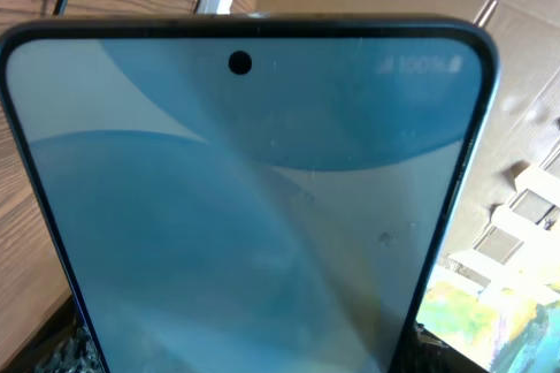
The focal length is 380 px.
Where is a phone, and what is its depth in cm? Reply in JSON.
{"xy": [245, 145], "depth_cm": 6.5}
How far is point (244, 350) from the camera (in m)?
0.090
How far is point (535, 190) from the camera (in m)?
0.891
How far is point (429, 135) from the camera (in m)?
0.063
